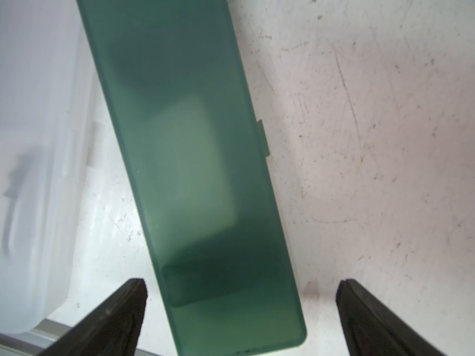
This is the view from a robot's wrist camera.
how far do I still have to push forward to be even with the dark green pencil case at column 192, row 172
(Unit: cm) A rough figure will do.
I'd say 3 centimeters.

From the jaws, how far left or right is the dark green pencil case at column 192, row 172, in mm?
I'd say 30 millimeters to the left.

